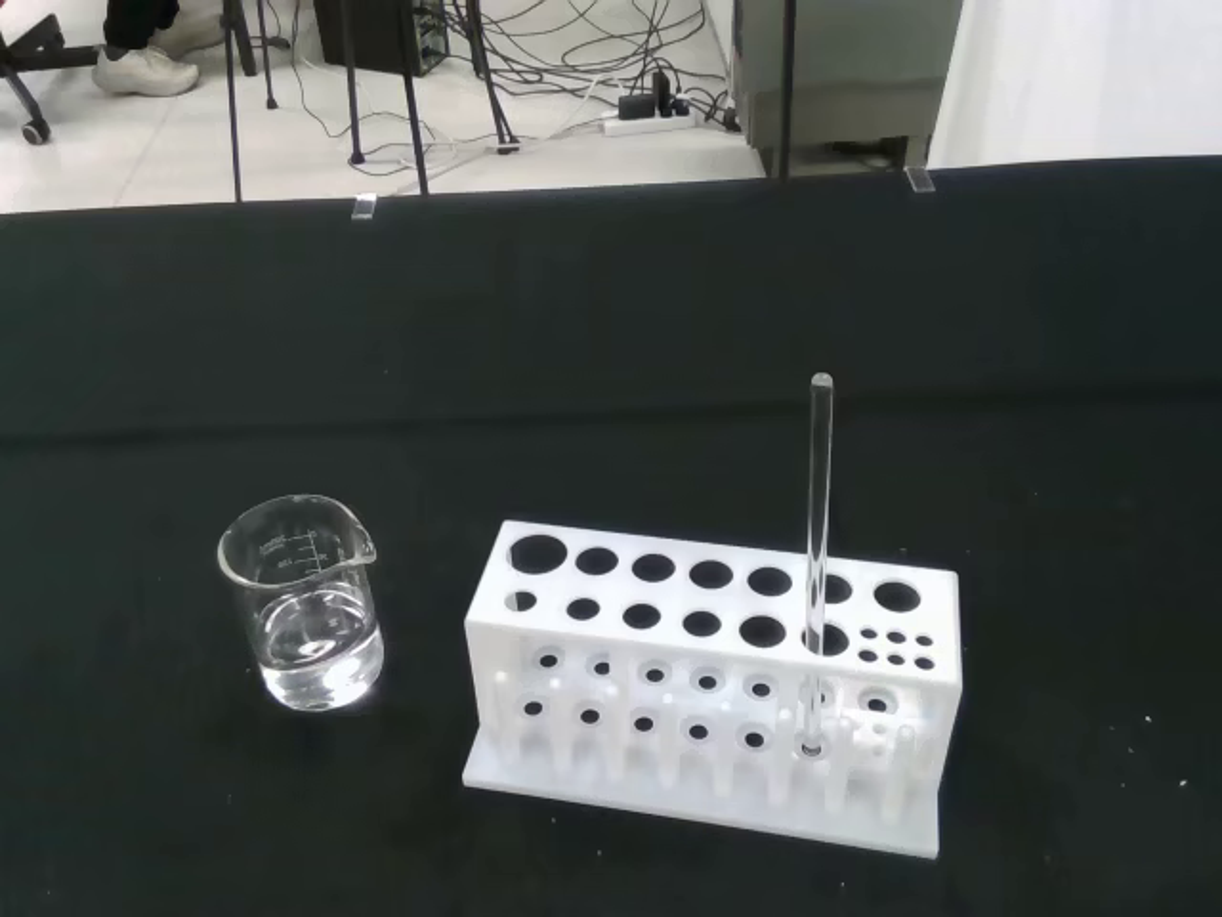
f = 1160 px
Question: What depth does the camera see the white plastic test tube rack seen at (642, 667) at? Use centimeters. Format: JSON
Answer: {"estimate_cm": 54.6}

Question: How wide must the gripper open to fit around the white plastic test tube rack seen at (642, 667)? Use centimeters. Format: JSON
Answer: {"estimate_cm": 13.2}

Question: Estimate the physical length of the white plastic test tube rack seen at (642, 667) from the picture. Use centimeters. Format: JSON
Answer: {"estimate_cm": 22.7}

